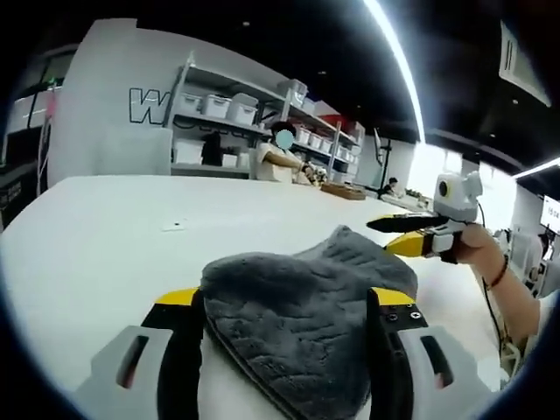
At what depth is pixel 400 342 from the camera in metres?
0.05

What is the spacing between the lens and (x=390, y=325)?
0.06m

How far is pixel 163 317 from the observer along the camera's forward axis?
66 mm

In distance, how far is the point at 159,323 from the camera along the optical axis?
0.06 m

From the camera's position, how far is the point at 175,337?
5.6 cm

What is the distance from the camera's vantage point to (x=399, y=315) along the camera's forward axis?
0.221 feet

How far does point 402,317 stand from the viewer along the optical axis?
0.216ft
